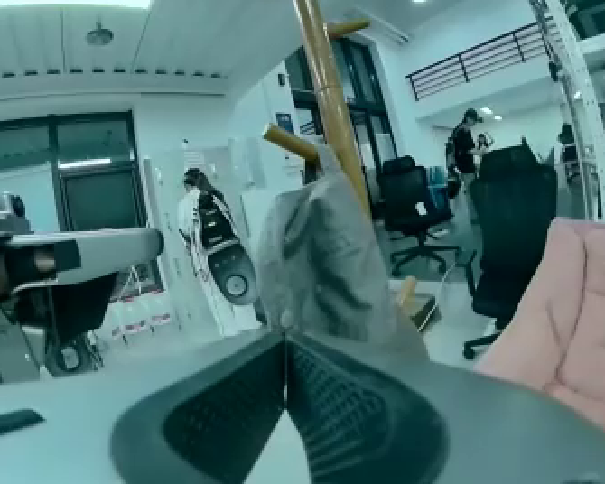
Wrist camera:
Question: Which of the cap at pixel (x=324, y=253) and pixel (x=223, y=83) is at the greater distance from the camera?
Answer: pixel (x=223, y=83)

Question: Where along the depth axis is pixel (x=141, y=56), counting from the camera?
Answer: 1.99 m

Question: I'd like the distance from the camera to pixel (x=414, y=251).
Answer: 2.24 m

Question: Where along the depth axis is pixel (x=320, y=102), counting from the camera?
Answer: 0.28 m

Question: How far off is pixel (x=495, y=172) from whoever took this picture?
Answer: 1.34 m

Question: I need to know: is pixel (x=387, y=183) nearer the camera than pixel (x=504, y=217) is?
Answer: no

